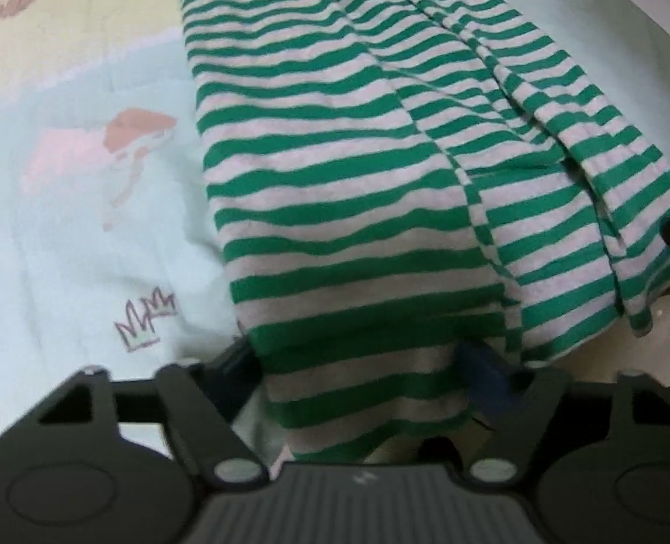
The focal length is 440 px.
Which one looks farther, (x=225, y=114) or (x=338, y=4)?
(x=338, y=4)

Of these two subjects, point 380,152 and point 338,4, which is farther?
point 338,4

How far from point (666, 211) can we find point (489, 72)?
0.428ft

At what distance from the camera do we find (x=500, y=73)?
0.216 m

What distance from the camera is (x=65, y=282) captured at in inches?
6.68

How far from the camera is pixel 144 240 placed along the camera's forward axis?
7.12 inches

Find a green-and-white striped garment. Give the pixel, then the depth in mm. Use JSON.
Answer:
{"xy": [355, 130], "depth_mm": 197}

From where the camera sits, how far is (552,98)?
21.4cm

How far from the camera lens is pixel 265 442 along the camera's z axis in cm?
14.7

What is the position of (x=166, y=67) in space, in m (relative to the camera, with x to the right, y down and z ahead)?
(-0.108, -0.124, 0.234)

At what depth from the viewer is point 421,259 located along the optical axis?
166 millimetres

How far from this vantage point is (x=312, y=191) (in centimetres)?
18.1

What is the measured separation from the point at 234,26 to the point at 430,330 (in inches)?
8.26

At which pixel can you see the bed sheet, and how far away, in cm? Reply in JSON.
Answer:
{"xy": [33, 199], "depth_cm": 18.8}

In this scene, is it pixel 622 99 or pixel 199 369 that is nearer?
pixel 199 369

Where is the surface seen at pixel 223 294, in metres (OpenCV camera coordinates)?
(-0.045, 0.010, 0.171)

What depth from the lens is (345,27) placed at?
22.2 cm

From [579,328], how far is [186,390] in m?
0.163

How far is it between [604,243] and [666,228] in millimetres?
39
